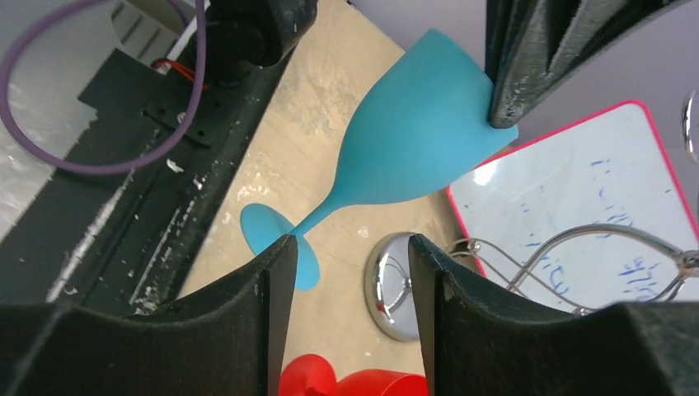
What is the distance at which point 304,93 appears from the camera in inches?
18.54

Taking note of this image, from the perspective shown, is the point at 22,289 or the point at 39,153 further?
the point at 39,153

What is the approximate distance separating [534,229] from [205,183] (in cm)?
45.9

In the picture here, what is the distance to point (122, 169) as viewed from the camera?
298 millimetres

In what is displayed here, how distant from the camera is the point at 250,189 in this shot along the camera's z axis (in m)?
0.398

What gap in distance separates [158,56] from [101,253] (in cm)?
20.4

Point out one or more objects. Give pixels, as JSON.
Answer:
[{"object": "blue glass", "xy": [412, 140]}]

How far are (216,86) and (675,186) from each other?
0.623 meters

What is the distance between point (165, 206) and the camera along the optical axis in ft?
1.113

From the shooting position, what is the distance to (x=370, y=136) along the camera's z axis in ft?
0.671

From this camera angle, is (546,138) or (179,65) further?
(546,138)

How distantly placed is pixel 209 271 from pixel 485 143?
0.285 m

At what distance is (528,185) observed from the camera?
53.0cm

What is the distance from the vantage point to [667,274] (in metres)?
0.513

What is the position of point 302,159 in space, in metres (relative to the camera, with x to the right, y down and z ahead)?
(-0.066, -0.055, 0.447)

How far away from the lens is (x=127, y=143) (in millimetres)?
328

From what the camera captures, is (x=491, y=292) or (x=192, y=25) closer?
(x=491, y=292)

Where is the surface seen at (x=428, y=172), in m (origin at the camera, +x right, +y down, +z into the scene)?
(0.041, -0.018, 0.203)
